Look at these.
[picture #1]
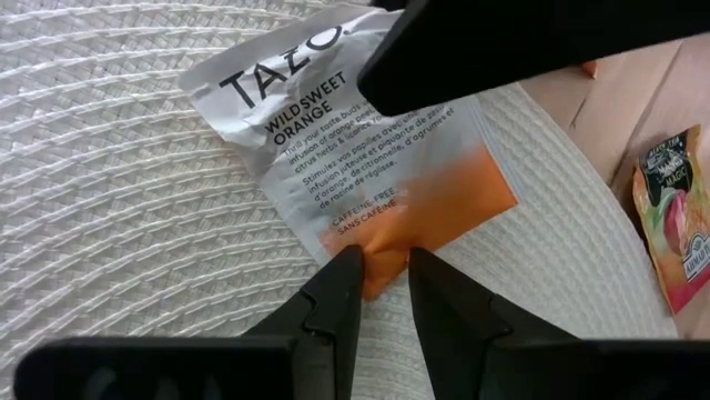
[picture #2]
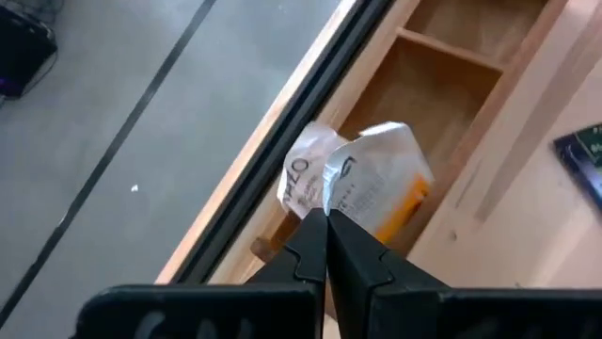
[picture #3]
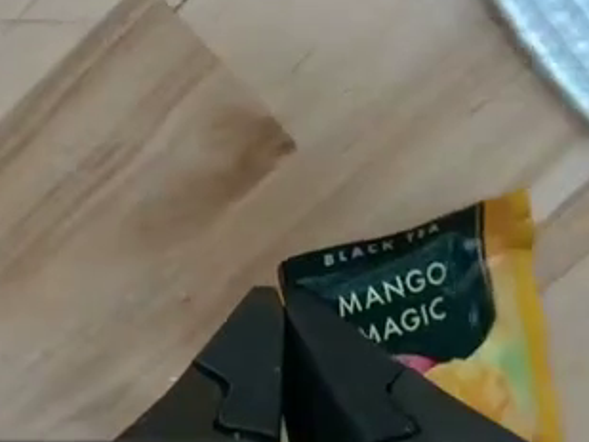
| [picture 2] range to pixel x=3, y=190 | 185.7 cm |
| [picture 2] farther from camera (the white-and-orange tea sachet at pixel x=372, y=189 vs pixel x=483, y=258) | Pixel x=483, y=258 |
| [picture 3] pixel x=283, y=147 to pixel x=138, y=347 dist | 4.9 cm |
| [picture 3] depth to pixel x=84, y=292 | 11.8 cm |
